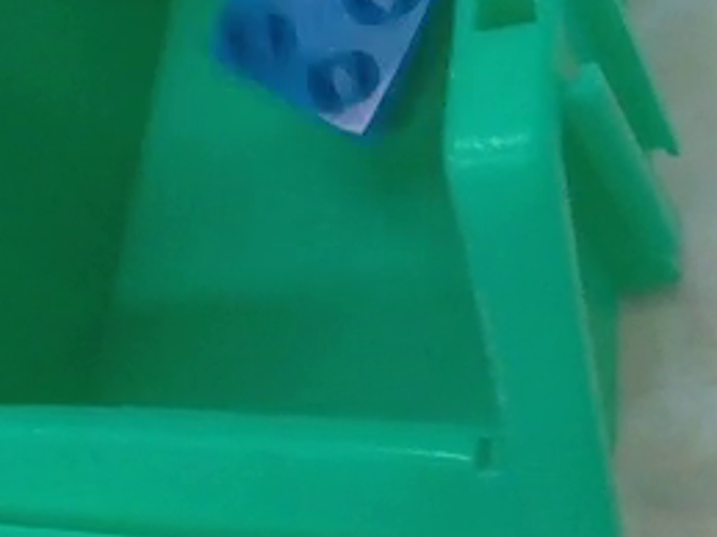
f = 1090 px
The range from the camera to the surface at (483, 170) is 107 mm.
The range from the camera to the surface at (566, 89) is 111 mm.
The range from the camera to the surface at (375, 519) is 142 mm.
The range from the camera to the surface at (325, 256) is 202 mm.
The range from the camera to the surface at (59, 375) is 203 mm.
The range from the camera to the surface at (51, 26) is 205 mm.
